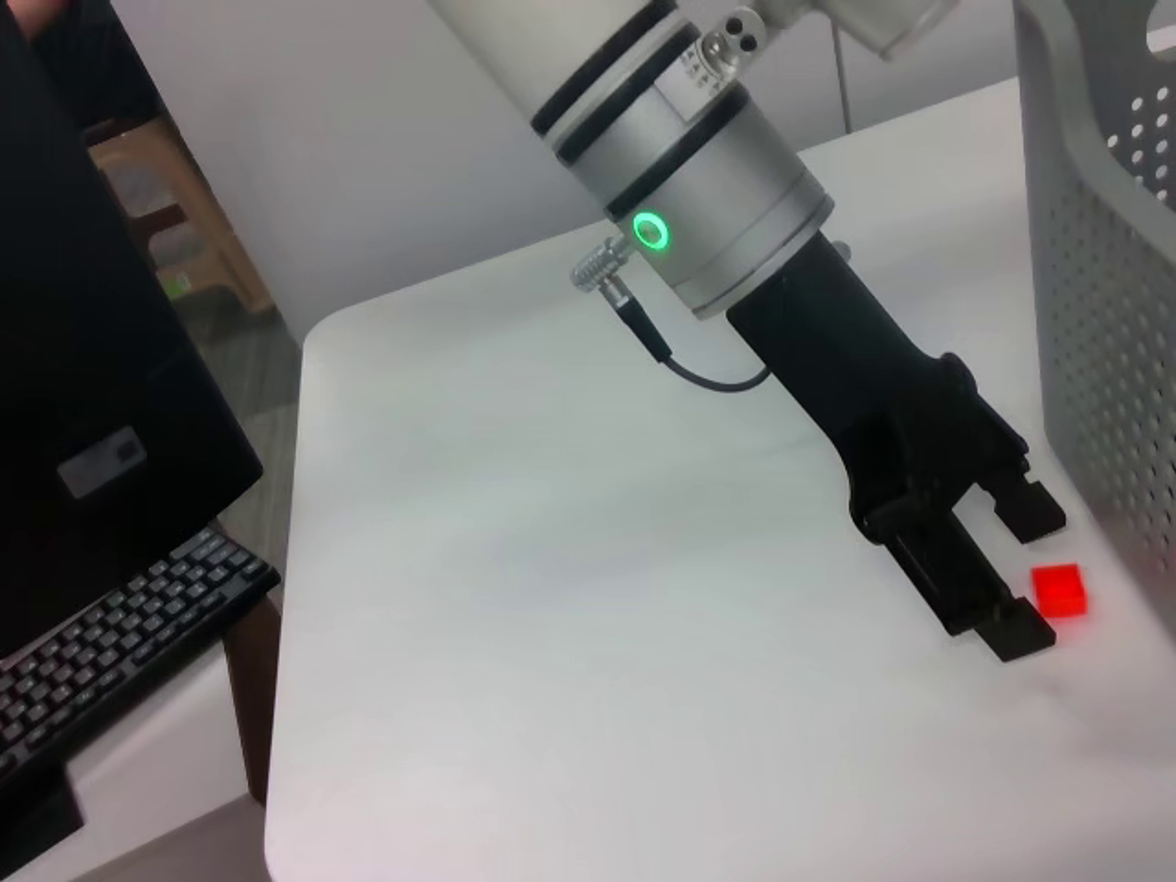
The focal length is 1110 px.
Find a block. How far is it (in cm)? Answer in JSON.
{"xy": [1057, 592], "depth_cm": 38.1}
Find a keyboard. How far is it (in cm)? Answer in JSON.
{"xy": [111, 644], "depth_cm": 79.4}
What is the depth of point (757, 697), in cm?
39.2
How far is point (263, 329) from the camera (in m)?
2.209
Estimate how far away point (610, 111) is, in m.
0.312
